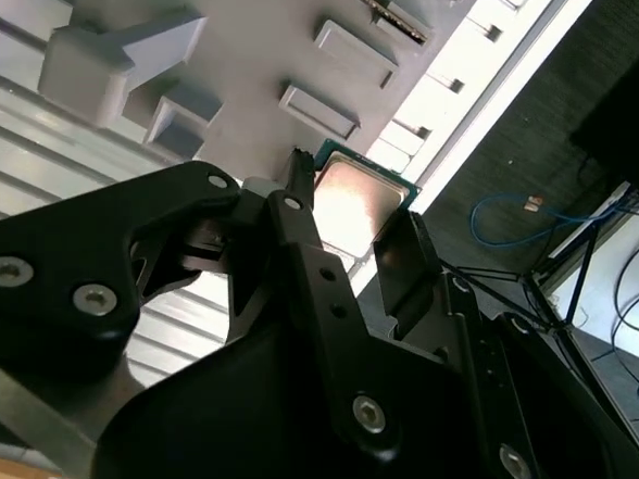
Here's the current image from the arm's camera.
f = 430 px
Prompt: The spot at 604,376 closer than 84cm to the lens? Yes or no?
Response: no

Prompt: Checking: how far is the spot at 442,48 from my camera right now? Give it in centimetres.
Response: I'd say 28.2cm.

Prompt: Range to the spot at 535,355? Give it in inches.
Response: About 4.1in.

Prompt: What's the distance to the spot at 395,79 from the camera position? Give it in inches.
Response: The camera is 11.5in from the spot at 395,79.

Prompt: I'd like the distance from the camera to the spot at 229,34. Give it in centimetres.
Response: Somewhere near 28.0cm.

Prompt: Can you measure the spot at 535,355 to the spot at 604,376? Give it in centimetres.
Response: I'd say 199.9cm.

